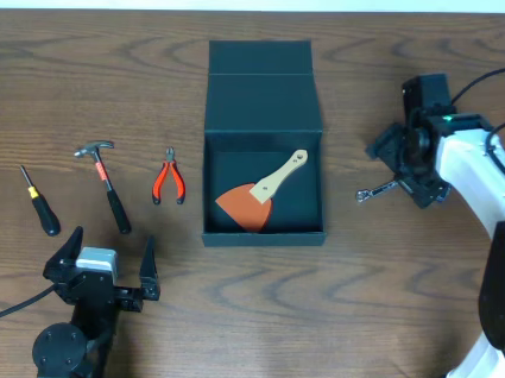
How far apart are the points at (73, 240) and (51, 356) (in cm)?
18.4
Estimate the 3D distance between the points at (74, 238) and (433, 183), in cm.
53.1
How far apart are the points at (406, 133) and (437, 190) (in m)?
0.103
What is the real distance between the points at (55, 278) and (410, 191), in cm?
53.1
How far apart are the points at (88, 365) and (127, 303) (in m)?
0.110
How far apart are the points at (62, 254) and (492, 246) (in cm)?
51.3
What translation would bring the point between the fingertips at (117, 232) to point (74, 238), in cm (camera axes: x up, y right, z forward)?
-0.7, -5.0, -2.7
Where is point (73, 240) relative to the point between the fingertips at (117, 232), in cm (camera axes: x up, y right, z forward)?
-1.0, -5.0, -3.1
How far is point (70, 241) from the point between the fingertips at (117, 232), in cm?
6.3
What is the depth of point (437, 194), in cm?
85.2
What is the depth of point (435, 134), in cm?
64.4
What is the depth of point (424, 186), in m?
0.832
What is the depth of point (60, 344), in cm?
58.6
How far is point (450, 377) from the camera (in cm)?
68.3
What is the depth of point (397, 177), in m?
0.840
